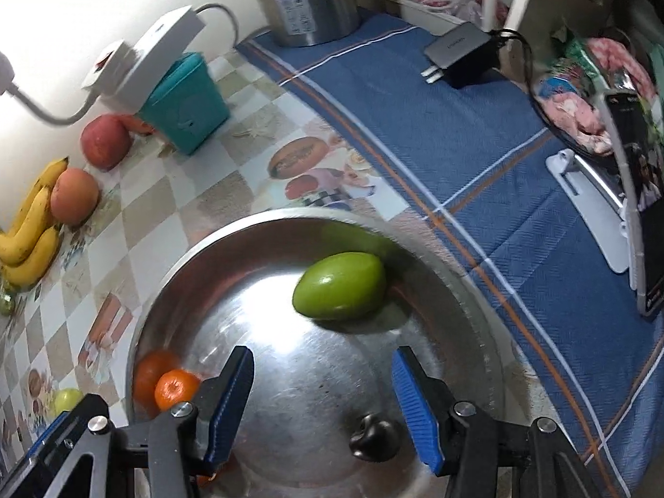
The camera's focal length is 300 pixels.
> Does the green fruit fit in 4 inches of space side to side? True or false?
true
